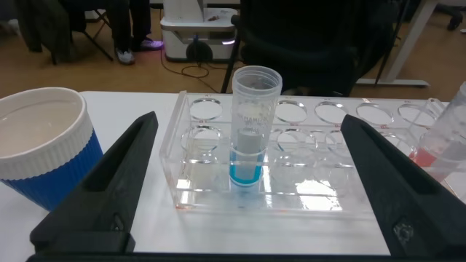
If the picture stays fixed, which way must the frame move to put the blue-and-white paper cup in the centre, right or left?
left
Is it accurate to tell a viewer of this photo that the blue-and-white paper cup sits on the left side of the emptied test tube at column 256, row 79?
yes
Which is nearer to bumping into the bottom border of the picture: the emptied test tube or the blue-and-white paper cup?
the blue-and-white paper cup
